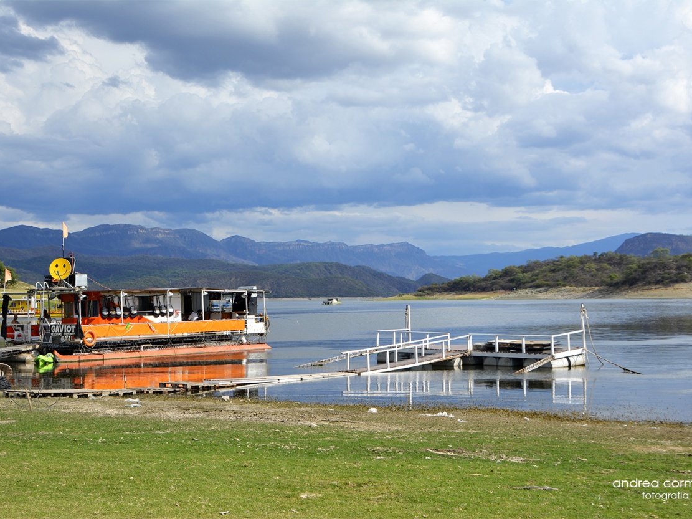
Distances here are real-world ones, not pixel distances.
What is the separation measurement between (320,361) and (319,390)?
1260cm

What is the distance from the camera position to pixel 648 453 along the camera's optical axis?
12.4 m

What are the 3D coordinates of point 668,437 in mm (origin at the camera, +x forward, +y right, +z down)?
(14995, 7297, 4039)

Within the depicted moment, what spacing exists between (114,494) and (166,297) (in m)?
38.6

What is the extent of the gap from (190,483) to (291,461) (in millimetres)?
2107

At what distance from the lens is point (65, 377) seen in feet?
108

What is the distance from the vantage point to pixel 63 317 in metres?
42.5

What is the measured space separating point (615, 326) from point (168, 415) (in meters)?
58.7

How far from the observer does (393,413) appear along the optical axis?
19.2m

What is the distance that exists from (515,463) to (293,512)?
14.8ft

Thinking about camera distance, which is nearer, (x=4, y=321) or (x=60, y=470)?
(x=60, y=470)

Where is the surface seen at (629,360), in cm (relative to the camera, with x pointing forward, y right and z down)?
(3801, 1626, 580)

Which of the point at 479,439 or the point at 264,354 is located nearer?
the point at 479,439

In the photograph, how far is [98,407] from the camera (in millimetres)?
19658

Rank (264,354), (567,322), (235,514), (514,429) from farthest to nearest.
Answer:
(567,322) → (264,354) → (514,429) → (235,514)

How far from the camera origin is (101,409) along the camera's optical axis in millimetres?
19121

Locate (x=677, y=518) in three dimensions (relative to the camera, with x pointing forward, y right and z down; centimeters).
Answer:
(823, 412, 322)

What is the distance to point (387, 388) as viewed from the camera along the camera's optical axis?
1093 inches

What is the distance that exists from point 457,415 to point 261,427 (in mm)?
6348

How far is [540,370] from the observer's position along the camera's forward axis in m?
33.6

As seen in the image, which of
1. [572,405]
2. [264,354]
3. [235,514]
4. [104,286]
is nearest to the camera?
[235,514]

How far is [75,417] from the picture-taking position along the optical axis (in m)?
16.9

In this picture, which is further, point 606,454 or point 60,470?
point 606,454
